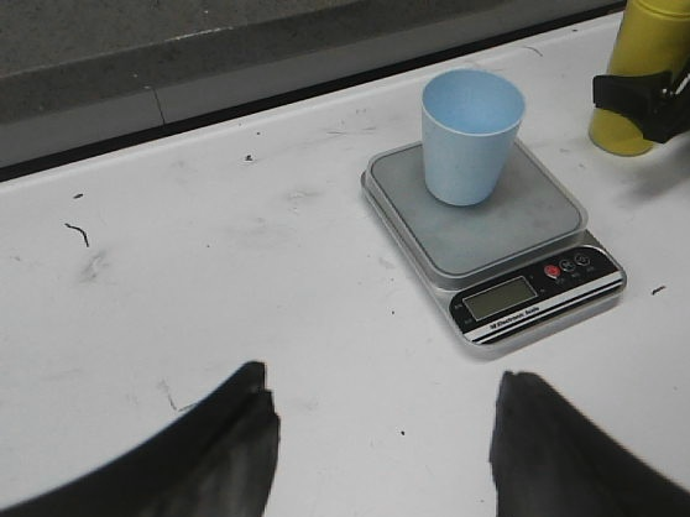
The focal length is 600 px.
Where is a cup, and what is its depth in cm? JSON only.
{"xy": [474, 110], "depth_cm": 47.4}
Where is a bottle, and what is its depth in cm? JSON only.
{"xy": [660, 30], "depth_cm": 48.7}
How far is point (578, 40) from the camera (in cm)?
71.7
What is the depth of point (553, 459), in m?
0.093
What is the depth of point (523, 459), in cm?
10.4
